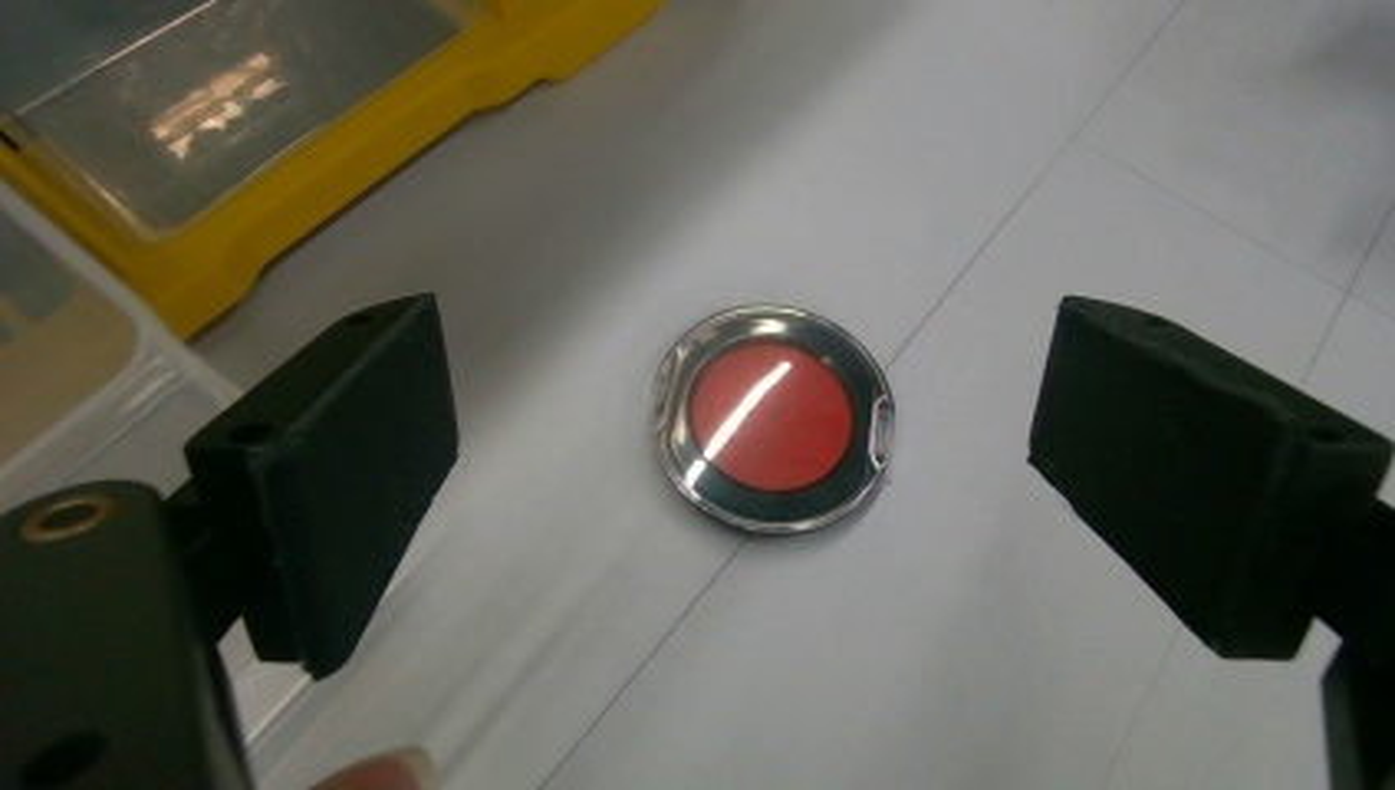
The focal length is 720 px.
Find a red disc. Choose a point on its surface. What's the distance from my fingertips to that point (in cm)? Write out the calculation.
Where the fingertips would meet: at (729, 364), depth ~ 10.8 cm
Red disc: at (771, 409), depth ~ 18.2 cm
Ahead = object depth - fingertip depth = 18.2 - 10.8 = 7.4 cm
Right of the fingertips ~ 1.4 cm
Down from the fingertips ~ 0.8 cm
Straight-line distance = sqrt(ahead**2 + right**2 + down**2) = sqrt(7.4**2 + 1.4**2 + 0.8**2) = 7.6 cm
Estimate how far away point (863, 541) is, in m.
0.175
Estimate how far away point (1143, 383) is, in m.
0.079
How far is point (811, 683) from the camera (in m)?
0.161
